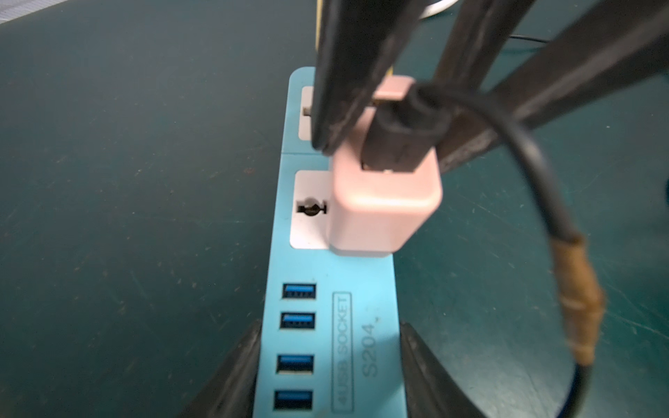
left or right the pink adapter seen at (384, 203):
Right
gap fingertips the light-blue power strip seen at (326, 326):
13mm
